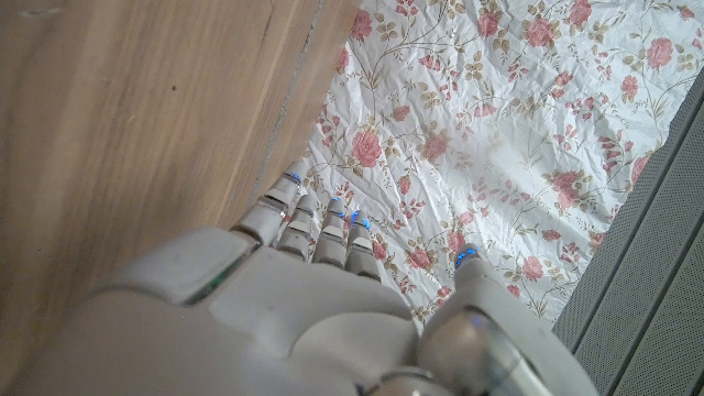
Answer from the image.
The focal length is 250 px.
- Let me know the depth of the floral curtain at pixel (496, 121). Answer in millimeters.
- 610 millimeters
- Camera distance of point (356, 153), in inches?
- 24.3 inches
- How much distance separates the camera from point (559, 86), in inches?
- 23.0 inches
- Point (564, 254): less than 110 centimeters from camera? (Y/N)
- Y
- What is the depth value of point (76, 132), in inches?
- 4.5 inches
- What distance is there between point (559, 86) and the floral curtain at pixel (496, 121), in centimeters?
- 15.2 centimeters
